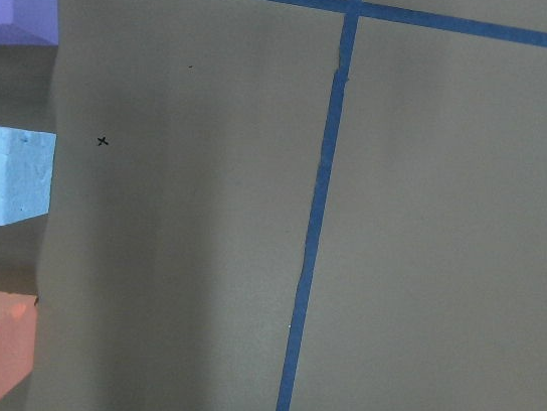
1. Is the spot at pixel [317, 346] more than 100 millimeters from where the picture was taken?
yes
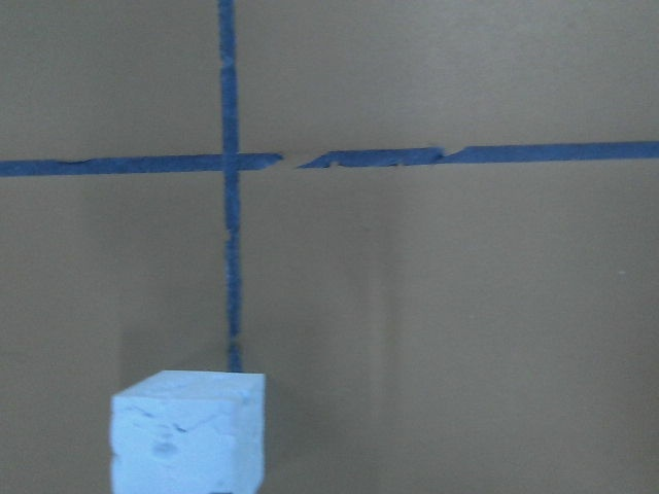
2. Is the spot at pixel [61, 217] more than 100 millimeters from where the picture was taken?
yes
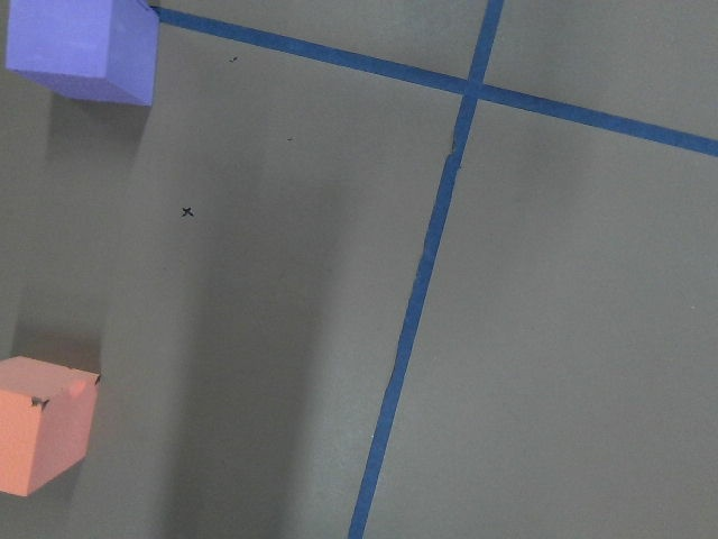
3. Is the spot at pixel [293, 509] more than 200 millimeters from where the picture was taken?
yes
